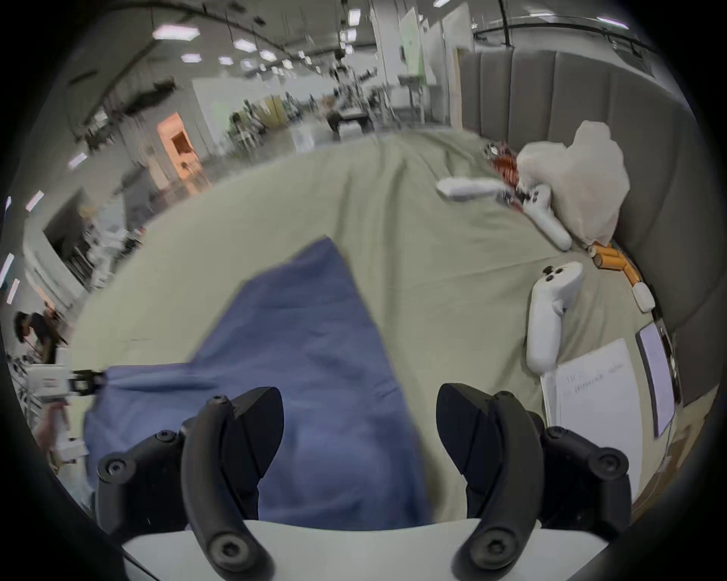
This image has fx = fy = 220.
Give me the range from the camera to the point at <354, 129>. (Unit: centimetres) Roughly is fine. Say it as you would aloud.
Two hundred fifty-two centimetres.

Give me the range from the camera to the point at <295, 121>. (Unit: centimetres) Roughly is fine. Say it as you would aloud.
Five hundred eight centimetres.

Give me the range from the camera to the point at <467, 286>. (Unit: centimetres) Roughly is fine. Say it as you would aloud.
Twenty-two centimetres.

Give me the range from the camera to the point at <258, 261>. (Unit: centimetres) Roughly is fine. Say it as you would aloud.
Thirty-one centimetres.

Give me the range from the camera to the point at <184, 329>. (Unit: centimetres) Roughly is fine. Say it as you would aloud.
Twenty-five centimetres.

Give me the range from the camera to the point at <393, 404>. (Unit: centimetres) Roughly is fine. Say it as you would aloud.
Sixteen centimetres.

